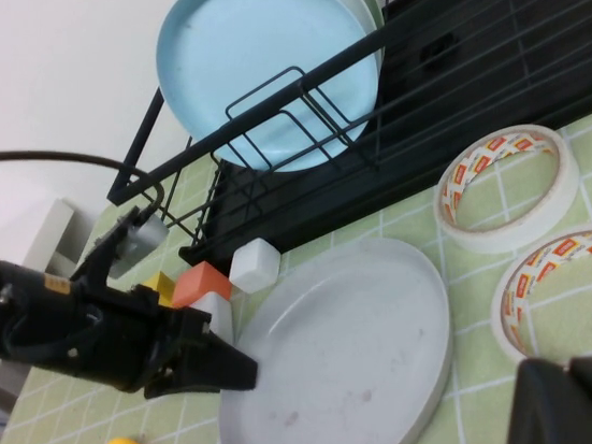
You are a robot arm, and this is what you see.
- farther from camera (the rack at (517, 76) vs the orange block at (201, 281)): orange block
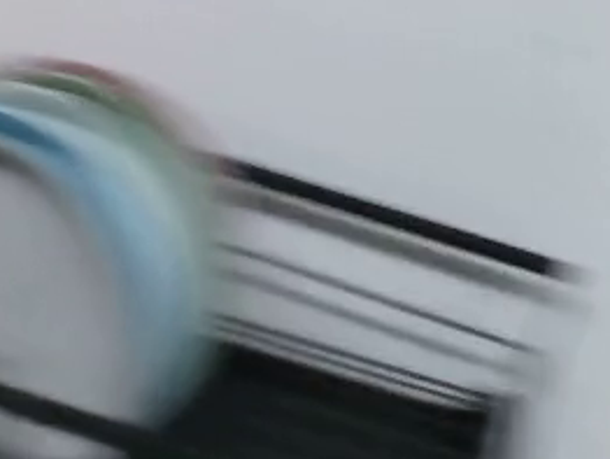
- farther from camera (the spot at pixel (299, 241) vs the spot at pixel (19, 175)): spot at pixel (299, 241)
